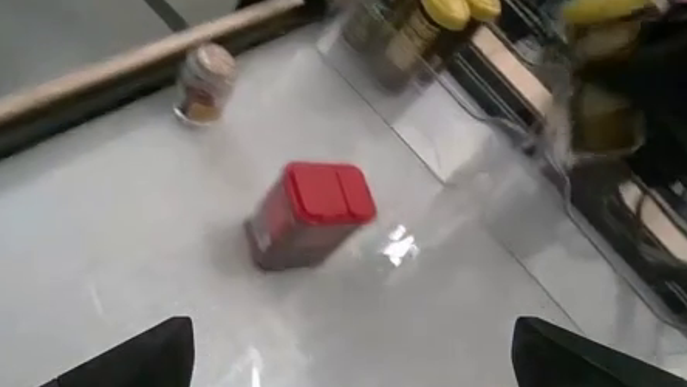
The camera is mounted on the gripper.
Would you need to slide right to line up with the small jar at (208, 73)?
no
The small jar at (208, 73): how far in front of the fingers, along the direction the hand points, in millimetres? Reply in plain English.
304 mm ahead.
